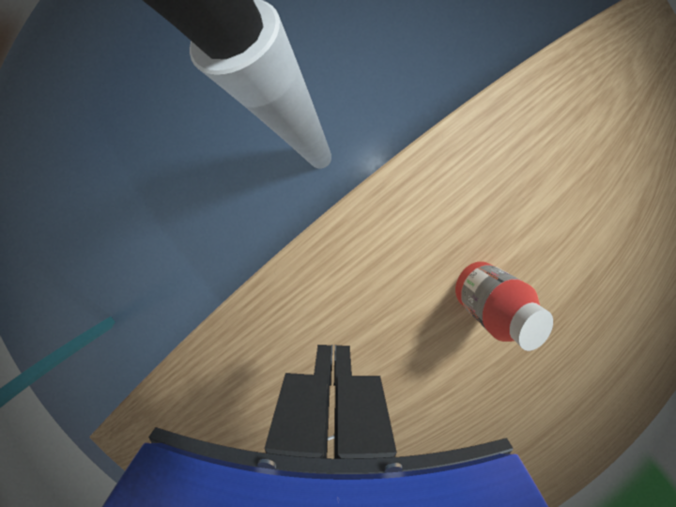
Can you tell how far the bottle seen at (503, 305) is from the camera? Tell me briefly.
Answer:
6.3 inches or so.
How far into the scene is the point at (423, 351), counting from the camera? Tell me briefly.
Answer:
9.9 inches or so.
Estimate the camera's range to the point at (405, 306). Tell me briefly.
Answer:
About 9.5 inches from the camera.
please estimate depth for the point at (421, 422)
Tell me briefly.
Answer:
Depth: 10.8 inches.
